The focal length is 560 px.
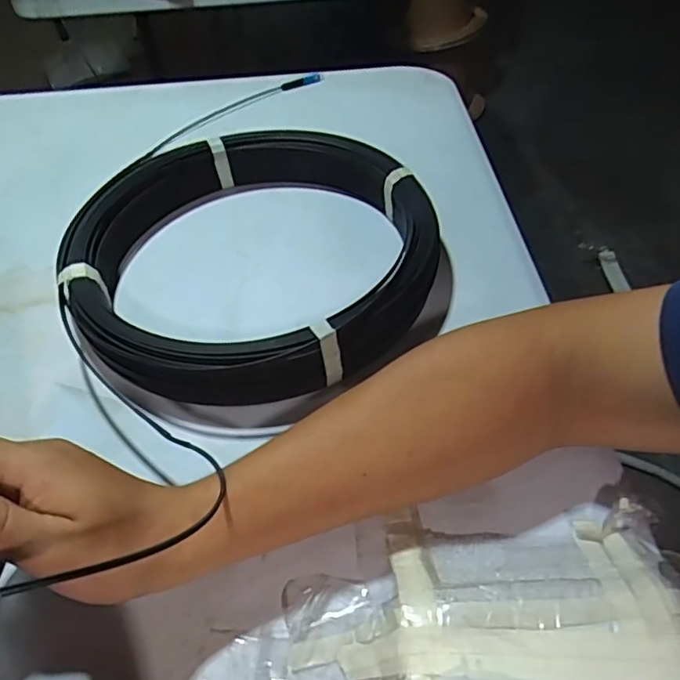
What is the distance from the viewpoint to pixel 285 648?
0.964 feet

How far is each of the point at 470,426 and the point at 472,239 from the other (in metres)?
0.266

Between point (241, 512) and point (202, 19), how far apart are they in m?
1.159

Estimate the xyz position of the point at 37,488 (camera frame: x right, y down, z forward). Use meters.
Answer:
(-0.138, 0.068, 0.257)

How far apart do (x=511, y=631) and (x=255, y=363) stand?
0.683 ft

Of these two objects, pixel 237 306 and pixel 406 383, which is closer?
pixel 406 383

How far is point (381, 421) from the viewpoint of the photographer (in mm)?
302

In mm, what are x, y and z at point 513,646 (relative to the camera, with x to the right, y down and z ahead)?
(80, 142, 260)

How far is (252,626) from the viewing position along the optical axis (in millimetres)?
304

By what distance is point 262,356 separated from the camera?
0.366 meters

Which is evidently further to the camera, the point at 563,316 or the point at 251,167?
the point at 251,167

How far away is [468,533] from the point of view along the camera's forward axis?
0.329 m

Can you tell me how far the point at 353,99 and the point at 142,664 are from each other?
637mm

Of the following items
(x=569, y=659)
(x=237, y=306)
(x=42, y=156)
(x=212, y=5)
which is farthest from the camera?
(x=212, y=5)

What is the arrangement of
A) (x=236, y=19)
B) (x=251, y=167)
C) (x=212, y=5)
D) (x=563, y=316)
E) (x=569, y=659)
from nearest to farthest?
(x=569, y=659) < (x=563, y=316) < (x=251, y=167) < (x=212, y=5) < (x=236, y=19)

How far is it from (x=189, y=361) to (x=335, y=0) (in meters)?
0.940

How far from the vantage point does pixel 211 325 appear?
45.8cm

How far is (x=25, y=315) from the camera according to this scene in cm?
47.1

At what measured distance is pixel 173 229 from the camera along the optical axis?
52.9 cm

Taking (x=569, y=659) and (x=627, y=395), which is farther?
(x=627, y=395)

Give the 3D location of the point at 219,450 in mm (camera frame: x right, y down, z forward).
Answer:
(-81, 74, 379)

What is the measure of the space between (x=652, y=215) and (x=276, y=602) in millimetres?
1660

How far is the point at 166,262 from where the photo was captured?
496 mm
